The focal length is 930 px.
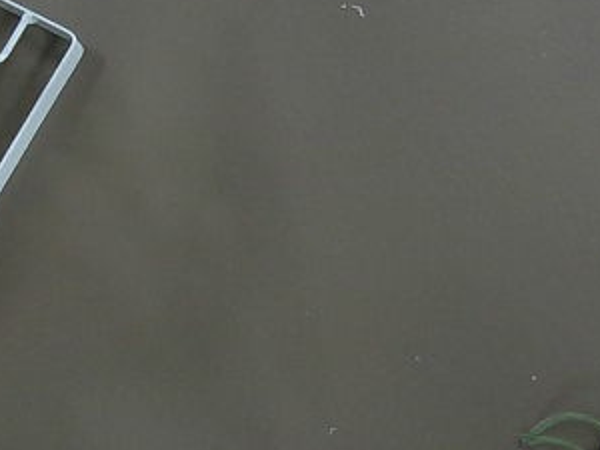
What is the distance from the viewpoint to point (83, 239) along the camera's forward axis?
0.41 metres

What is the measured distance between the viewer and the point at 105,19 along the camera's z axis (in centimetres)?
42.4

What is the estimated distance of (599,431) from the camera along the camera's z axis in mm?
394

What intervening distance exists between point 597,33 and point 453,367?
164mm

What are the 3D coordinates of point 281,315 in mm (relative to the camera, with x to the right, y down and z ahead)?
(-8, 38, 402)

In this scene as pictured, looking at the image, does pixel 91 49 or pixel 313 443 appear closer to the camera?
pixel 313 443

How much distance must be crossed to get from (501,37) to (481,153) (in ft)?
0.18

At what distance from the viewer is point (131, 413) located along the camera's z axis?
396mm

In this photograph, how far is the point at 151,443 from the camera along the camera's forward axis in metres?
0.39

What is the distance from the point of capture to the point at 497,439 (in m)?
0.39

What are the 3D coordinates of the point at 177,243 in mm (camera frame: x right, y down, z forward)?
(-54, 8, 407)

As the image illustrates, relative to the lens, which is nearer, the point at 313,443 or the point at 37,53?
the point at 313,443

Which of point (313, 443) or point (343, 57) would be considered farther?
point (343, 57)

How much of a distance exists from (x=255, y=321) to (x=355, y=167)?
0.08 metres

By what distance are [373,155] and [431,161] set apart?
0.084ft

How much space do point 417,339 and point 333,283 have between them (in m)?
0.04

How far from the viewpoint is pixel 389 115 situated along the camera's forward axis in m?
0.42

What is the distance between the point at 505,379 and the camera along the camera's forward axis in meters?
0.40

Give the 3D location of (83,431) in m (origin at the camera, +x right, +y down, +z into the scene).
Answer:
(-0.090, 0.085, 0.395)

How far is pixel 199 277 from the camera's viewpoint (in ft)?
1.33

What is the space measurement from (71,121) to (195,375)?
4.96 inches
